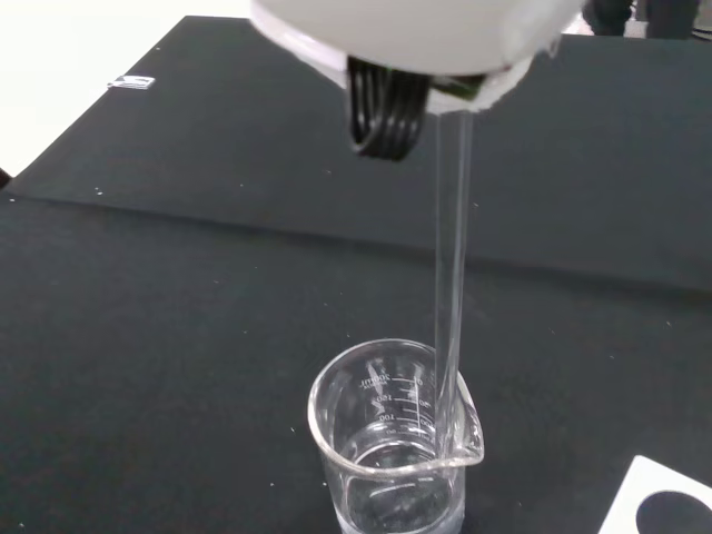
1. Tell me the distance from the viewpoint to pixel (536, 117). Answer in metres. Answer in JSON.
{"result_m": 0.590}
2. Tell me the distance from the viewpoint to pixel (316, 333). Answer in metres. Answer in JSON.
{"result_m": 0.443}
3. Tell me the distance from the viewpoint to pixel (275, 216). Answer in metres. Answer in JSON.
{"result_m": 0.529}
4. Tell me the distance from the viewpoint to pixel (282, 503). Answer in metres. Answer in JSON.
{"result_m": 0.363}
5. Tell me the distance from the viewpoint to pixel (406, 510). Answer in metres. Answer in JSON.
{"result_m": 0.304}
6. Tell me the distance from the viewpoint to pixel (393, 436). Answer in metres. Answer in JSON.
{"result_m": 0.342}
